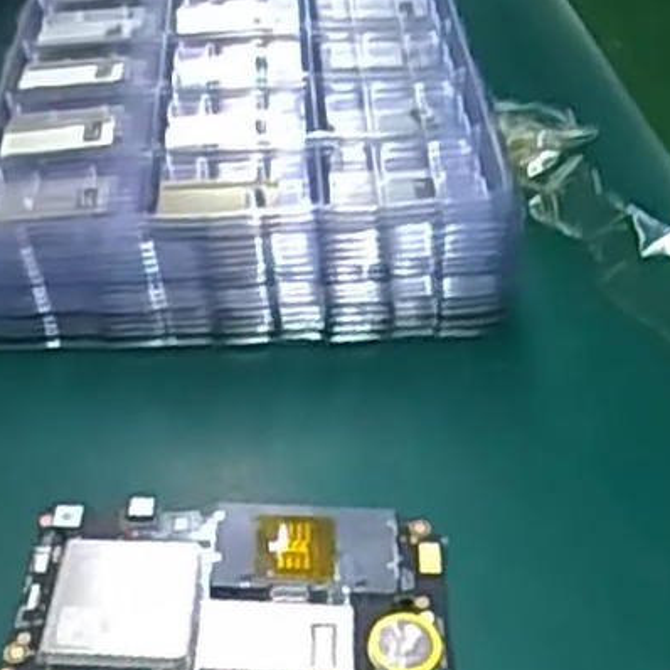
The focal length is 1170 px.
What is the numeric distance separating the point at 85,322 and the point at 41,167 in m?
0.067

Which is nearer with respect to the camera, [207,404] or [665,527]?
[665,527]

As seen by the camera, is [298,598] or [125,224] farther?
[125,224]

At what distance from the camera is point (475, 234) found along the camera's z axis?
1.367ft

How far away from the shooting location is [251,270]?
16.68 inches

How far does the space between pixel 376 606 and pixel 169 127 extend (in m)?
0.214

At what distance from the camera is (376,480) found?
1.311 feet

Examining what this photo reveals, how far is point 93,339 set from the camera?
1.447 ft

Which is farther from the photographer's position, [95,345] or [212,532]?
[95,345]

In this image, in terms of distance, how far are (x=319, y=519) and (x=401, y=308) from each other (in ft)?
0.325

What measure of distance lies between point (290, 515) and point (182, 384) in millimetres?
88

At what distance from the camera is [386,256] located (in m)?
0.421

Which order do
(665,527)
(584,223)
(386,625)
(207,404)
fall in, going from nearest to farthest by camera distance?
1. (386,625)
2. (665,527)
3. (207,404)
4. (584,223)

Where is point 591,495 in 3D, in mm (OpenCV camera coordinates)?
(85, 53, 396)

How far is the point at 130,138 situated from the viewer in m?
0.458

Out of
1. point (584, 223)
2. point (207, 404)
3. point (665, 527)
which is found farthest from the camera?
point (584, 223)

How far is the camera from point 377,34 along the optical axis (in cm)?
53.5

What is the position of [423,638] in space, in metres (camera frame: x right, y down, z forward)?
(0.025, 0.087, 0.347)

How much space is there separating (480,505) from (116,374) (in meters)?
0.146

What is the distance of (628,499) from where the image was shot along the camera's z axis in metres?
0.398

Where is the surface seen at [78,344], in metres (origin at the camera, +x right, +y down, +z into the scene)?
(-0.097, 0.003, 0.443)

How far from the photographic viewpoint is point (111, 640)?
0.344 meters

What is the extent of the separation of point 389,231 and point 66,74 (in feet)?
0.600
